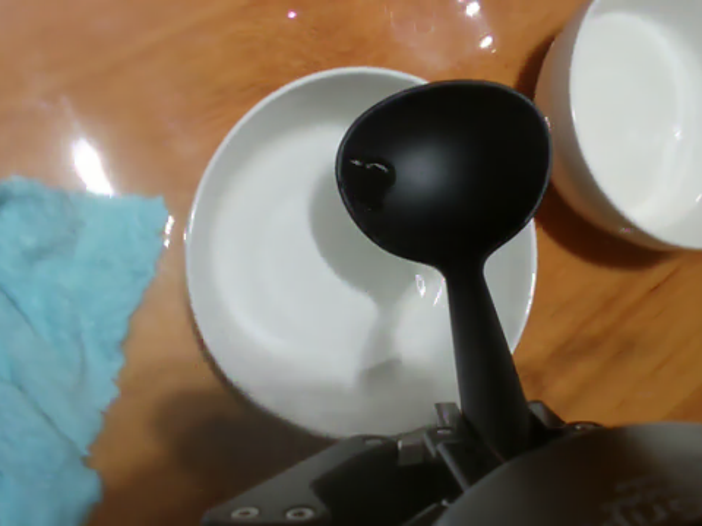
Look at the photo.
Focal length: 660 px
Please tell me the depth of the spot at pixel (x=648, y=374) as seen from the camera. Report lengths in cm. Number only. 47.3
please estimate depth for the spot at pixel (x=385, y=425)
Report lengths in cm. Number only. 33.5
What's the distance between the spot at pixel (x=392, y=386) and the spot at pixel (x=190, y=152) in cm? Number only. 17.5
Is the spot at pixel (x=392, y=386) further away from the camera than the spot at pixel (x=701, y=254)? No
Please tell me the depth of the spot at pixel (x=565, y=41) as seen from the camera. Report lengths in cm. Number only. 38.1
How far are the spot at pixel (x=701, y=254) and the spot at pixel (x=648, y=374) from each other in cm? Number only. 10.2
